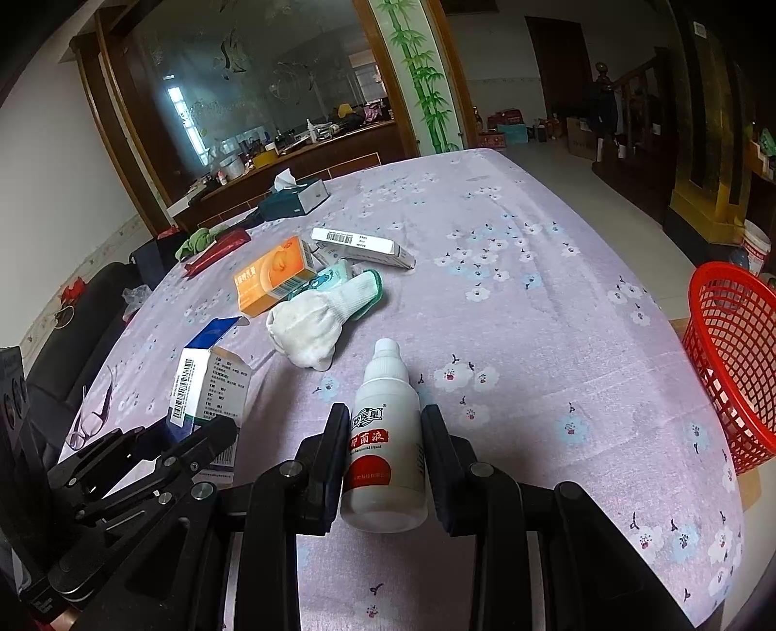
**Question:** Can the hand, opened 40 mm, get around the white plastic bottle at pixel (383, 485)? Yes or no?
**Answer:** yes

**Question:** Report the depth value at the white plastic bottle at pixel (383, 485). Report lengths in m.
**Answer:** 0.086 m

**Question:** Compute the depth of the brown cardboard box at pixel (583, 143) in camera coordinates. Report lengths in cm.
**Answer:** 224.8 cm

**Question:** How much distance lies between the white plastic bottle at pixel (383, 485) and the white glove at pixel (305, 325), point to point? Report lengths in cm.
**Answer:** 16.6 cm

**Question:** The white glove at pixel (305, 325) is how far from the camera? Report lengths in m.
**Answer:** 0.230 m

